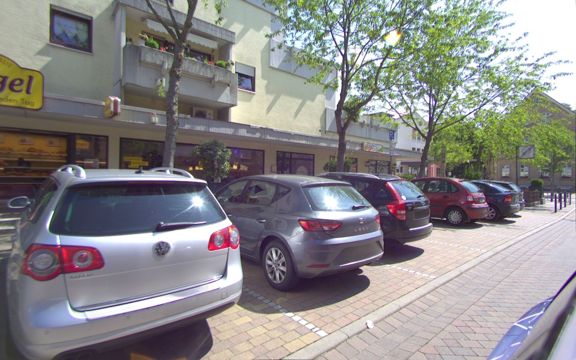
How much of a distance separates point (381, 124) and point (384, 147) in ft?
11.6

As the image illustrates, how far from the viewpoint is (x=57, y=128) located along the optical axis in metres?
9.81

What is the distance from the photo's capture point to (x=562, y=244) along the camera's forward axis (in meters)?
6.95

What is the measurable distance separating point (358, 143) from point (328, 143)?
264 cm

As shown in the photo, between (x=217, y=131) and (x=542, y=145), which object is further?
(x=542, y=145)

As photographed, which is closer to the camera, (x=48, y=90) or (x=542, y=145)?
(x=48, y=90)

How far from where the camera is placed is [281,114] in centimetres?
1592

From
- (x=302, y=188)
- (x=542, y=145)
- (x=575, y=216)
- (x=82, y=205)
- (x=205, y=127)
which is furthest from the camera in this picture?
(x=542, y=145)

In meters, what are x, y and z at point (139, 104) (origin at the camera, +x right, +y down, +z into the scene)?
(-5.54, -2.68, 11.44)

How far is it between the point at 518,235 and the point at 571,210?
10.8 m

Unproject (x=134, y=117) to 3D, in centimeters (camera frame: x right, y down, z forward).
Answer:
(-472, -179, 940)

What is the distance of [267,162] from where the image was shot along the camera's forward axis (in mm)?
15393

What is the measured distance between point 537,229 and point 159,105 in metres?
13.6

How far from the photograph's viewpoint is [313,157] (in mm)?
17778

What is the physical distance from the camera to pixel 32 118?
9.37 m

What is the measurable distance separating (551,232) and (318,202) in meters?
9.20

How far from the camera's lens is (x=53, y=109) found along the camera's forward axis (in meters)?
8.08

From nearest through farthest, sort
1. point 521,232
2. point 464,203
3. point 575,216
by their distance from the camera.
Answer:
point 521,232 < point 464,203 < point 575,216

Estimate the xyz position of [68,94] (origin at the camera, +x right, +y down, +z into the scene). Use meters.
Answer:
(-7.22, -2.65, 9.98)

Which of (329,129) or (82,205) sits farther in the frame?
(329,129)

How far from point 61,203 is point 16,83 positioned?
7.79m

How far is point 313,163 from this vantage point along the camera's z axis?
17792 millimetres

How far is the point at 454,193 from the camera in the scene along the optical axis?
945cm
